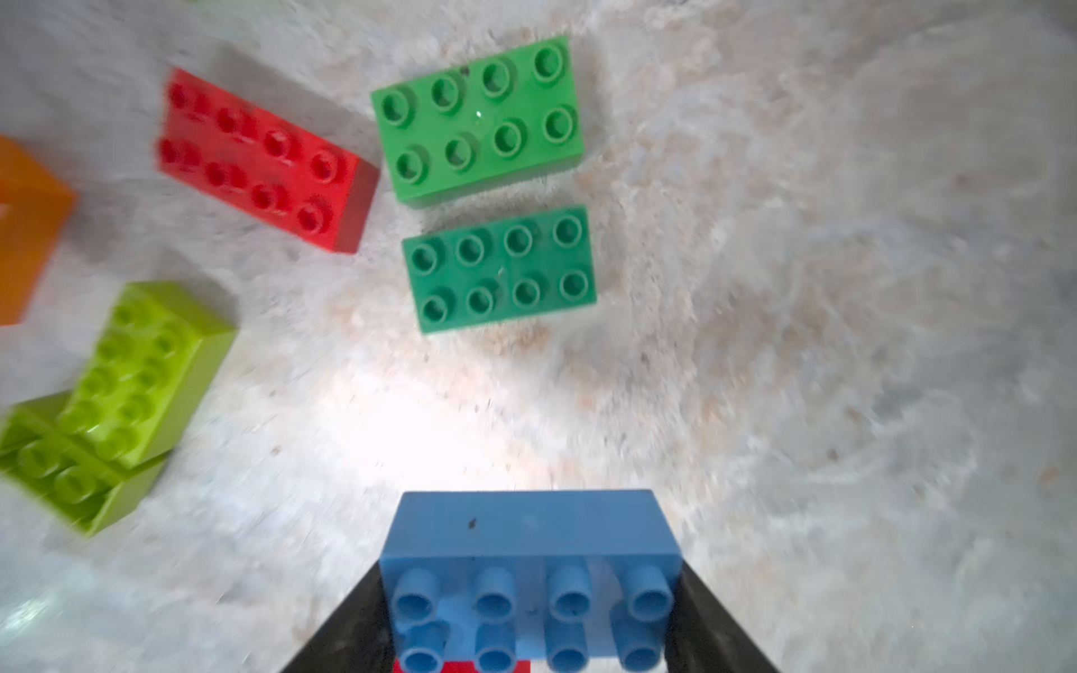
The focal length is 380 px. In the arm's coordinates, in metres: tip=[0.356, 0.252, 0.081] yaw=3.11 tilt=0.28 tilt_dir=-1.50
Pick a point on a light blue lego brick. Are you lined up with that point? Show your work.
Light blue lego brick: at (526, 577)
Going straight down, the gripper lands at: (526, 569)
Offset right in the picture ≈ 0.001 m
Offset up in the picture ≈ 0.011 m (measured in the arm's xy plane; from this camera angle, the point appears below the landing spot)
Picture right, in the arm's axes = (cos(yaw), sin(yaw)) = (cos(3.11), sin(3.11)) = (-1.000, 0.032)
Picture up, in the arm's axes = (-sin(yaw), cos(yaw)) = (-0.032, -1.000)
Move = offset right × picture right + offset up × picture up = 0.001 × (-1.000, 0.032) + 0.011 × (-0.032, -1.000) = (-0.001, -0.011) m
New position = tip + move = (0.356, 0.252) + (-0.001, -0.011) = (0.355, 0.241) m
Distance to move = √((-0.001)² + (-0.011)²) = 0.011 m
Lined up (within 0.02 m)? 0.011 < 0.02, so yes
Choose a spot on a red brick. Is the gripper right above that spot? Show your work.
Red brick: at (261, 162)
Going straight down, the gripper lands at: (526, 569)
Offset right in the picture ≈ -0.100 m
Offset up in the picture ≈ 0.106 m
Picture right, in the arm's axes = (cos(yaw), sin(yaw)) = (cos(3.11), sin(3.11)) = (-1.000, 0.032)
Picture up, in the arm's axes = (-sin(yaw), cos(yaw)) = (-0.032, -1.000)
Move = offset right × picture right + offset up × picture up = -0.100 × (-1.000, 0.032) + 0.106 × (-0.032, -1.000) = (0.097, -0.109) m
New position = tip + move = (0.356, 0.252) + (0.097, -0.109) = (0.453, 0.143) m
Distance to move = √(0.097² + (-0.109)²) = 0.146 m
Lined up (within 0.02 m)? 0.146 ≥ 0.02, so no
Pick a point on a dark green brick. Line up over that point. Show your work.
Dark green brick: at (500, 269)
Going straight down, the gripper lands at: (526, 569)
Offset right in the picture ≈ -0.012 m
Offset up in the picture ≈ 0.070 m
Picture right, in the arm's axes = (cos(yaw), sin(yaw)) = (cos(3.11), sin(3.11)) = (-1.000, 0.032)
Picture up, in the arm's axes = (-sin(yaw), cos(yaw)) = (-0.032, -1.000)
Move = offset right × picture right + offset up × picture up = -0.012 × (-1.000, 0.032) + 0.070 × (-0.032, -1.000) = (0.010, -0.070) m
New position = tip + move = (0.356, 0.252) + (0.010, -0.070) = (0.366, 0.182) m
Distance to move = √(0.010² + (-0.070)²) = 0.071 m
Already lined up (within 0.02 m)? 0.071 ≥ 0.02, so no
